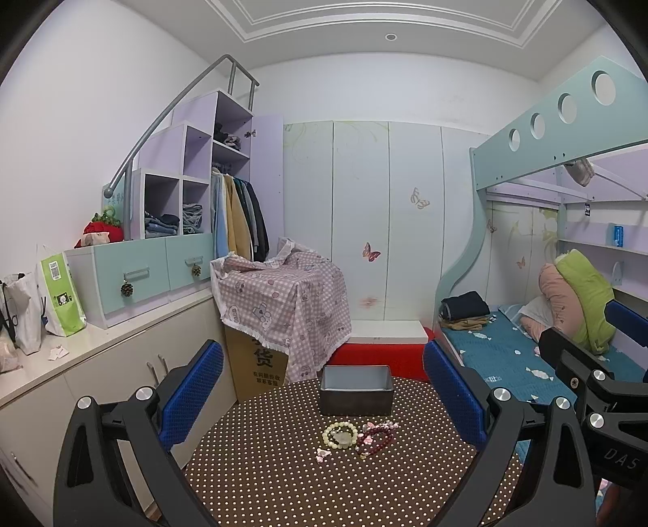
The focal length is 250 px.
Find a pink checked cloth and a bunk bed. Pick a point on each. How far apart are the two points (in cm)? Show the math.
Pink checked cloth: pixel (283, 300), depth ≈ 106.8 cm
Bunk bed: pixel (526, 348), depth ≈ 104.8 cm
Gap in the image plane ≈ 137.8 cm
Depth gap = 106.8 − 104.8 = 2.0 cm
Distance = √(gap in the image plane² + depth gap²) = √(137.8² + 2.0²) = 137.8 cm
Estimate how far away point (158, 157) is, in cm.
101.1
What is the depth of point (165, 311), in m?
0.866
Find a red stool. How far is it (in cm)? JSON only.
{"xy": [376, 357], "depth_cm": 148.6}
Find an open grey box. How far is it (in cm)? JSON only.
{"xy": [356, 390], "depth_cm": 43.1}
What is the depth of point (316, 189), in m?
1.737
